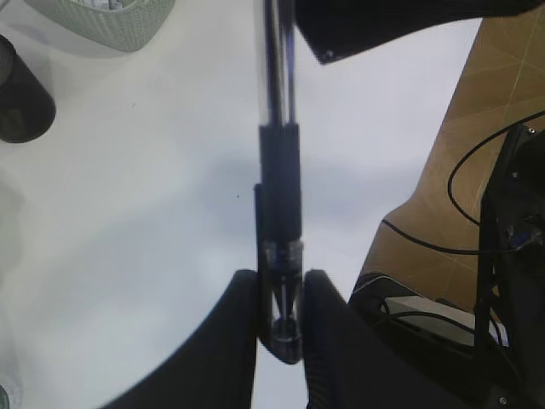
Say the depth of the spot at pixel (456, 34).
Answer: 61.0 cm
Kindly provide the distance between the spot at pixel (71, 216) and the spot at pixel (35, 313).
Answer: 10.8 cm
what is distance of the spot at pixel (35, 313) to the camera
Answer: 44.7 cm
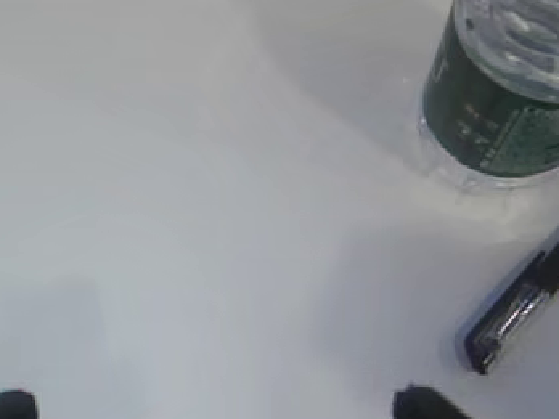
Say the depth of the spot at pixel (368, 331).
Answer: 29.6 cm
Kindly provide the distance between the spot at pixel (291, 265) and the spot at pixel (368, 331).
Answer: 3.8 cm
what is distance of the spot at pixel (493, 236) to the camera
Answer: 30.8 cm
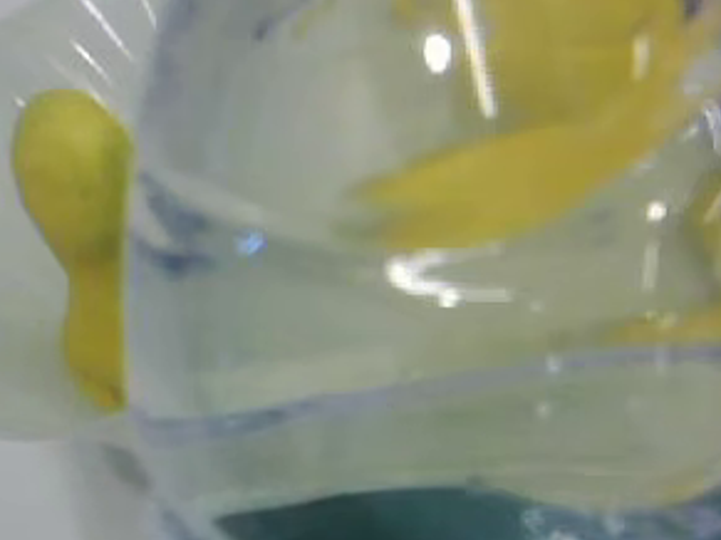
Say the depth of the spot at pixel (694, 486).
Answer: 22.9 cm
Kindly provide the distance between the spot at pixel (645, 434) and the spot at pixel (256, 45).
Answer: 15.0 cm
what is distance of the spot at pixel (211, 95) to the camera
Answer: 31.3 cm
